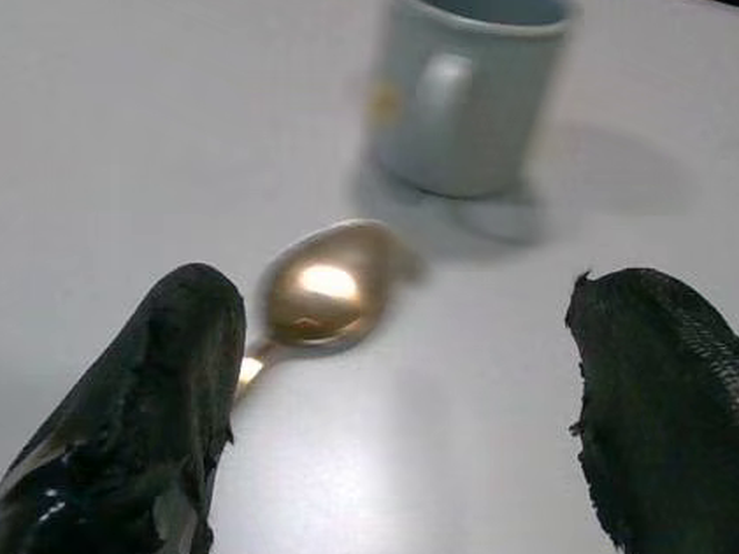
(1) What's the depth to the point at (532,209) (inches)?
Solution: approximately 12.4 inches
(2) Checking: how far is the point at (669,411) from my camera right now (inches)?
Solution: approximately 2.9 inches
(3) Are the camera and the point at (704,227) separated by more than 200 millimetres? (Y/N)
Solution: Y
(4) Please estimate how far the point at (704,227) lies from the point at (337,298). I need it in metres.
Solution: approximately 0.184 metres
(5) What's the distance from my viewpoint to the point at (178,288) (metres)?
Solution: approximately 0.089 metres
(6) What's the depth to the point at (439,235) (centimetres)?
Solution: approximately 28.9 centimetres
